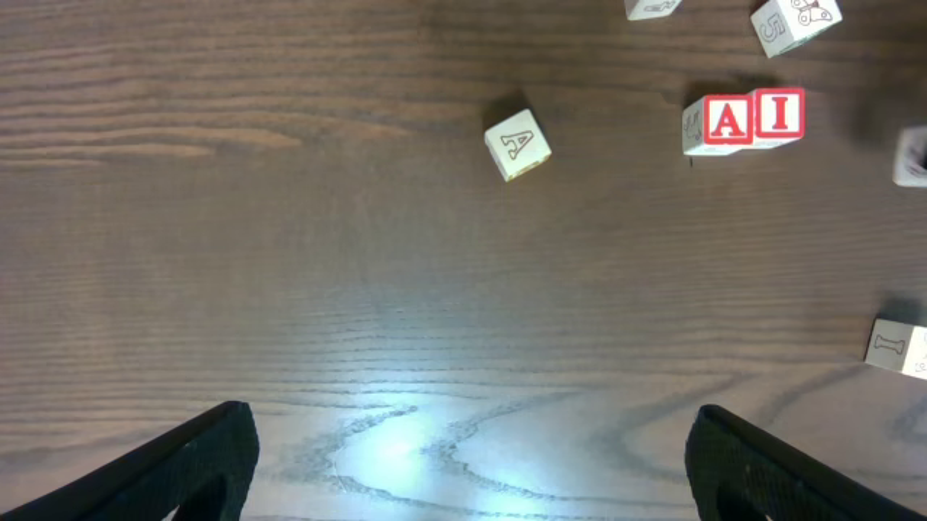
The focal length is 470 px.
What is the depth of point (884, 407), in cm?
30.9
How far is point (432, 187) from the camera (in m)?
0.312
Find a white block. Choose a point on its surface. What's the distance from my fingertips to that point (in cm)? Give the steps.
Where the fingertips would meet: at (462, 427), depth ≈ 9.5 cm
White block: at (516, 142), depth ≈ 28.0 cm
Forward = object depth - fingertip depth = 28.0 - 9.5 = 18.5 cm
Right of the fingertips ≈ 3.0 cm
Down from the fingertips ≈ -10.4 cm
Total distance = √(forward² + right² + down²) = √(18.5² + 3.0² + (-10.4)²) = 21.4 cm
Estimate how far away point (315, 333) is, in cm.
31.6
